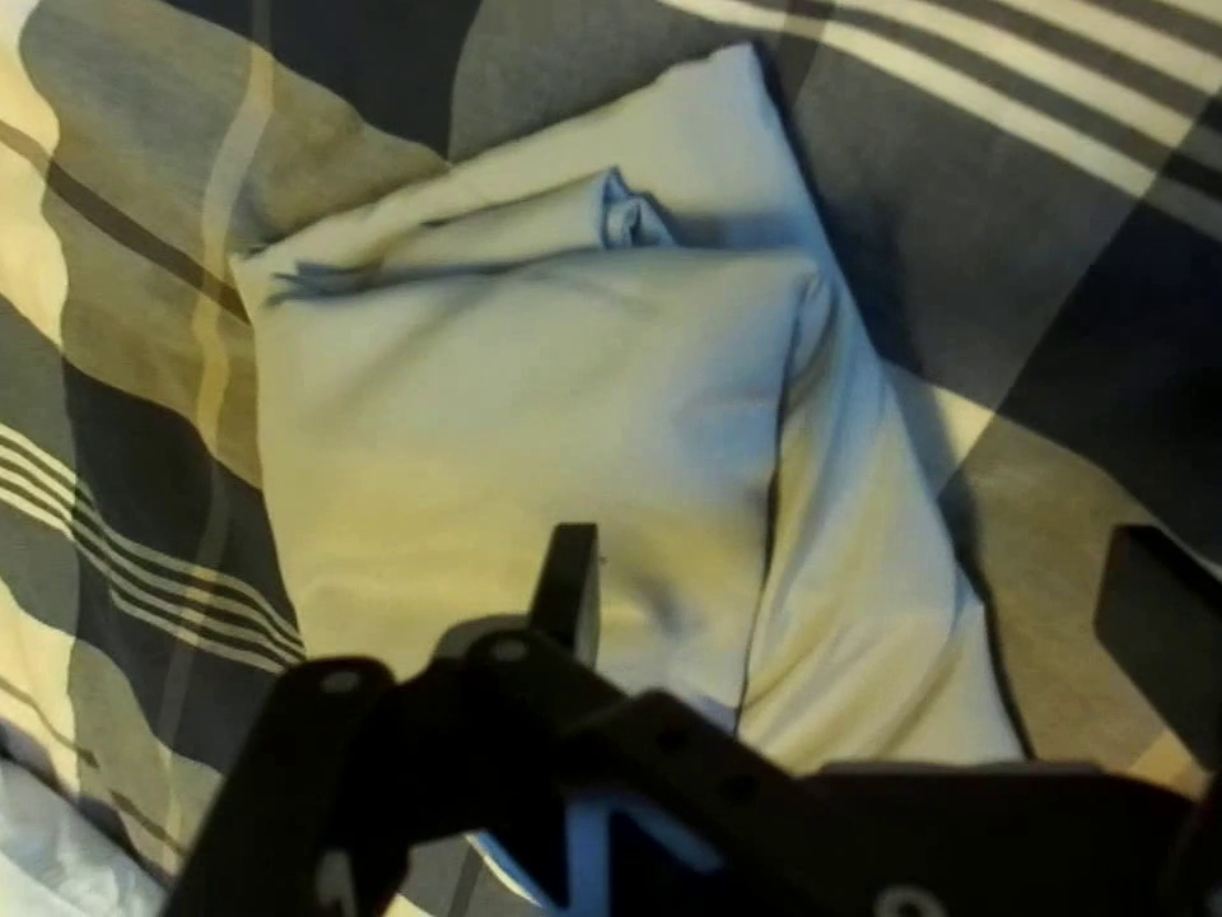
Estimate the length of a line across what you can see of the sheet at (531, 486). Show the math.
Physical size ≈ 17.6 cm
Opposite edges: (277, 548), (930, 390)
Size in pixels = √((930 - 277)² + (548 - 390)²) = 672 px
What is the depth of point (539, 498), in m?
0.215
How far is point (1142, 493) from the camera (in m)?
0.207
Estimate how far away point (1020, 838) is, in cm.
8.7
